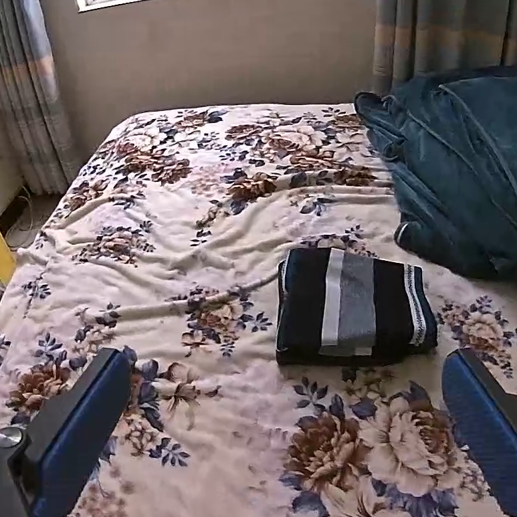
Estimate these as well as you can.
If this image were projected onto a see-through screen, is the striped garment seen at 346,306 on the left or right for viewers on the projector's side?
right
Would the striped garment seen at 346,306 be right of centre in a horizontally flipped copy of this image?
no
